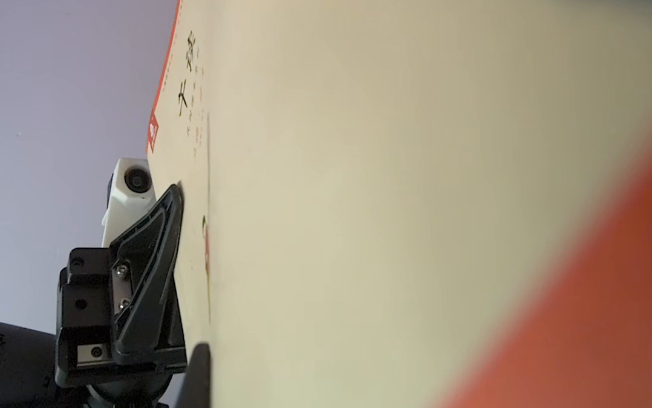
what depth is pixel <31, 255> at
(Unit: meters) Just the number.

0.588

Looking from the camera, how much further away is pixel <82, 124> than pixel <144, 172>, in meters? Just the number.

0.337

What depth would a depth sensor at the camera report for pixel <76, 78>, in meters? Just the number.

0.613

